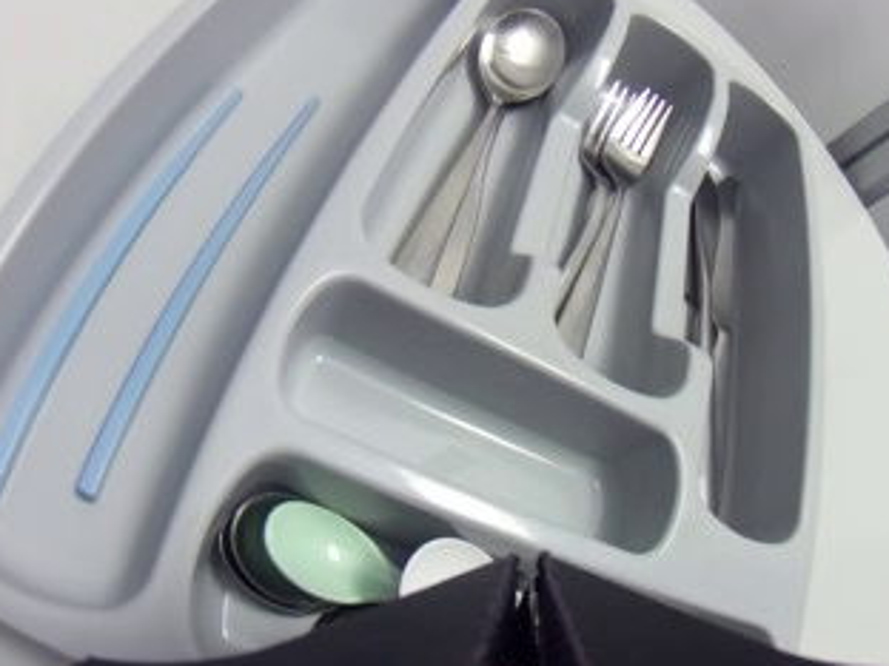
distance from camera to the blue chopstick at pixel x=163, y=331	0.176 m
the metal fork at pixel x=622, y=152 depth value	0.305 m
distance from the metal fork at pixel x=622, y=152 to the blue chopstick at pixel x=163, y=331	0.229 m
